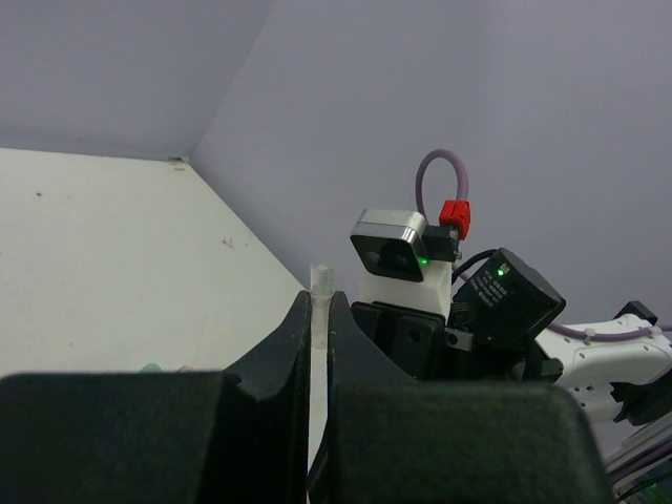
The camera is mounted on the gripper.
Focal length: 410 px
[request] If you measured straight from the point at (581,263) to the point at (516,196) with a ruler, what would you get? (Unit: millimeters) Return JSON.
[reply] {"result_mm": 149}
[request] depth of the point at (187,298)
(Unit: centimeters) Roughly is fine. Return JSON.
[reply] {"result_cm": 61}
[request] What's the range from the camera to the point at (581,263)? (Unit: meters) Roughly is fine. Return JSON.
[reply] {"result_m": 0.66}
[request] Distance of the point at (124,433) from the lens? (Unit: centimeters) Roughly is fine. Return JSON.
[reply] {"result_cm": 3}
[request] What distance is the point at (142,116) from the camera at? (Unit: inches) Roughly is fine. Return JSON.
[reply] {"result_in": 31}
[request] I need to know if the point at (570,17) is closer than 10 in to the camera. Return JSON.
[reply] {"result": false}
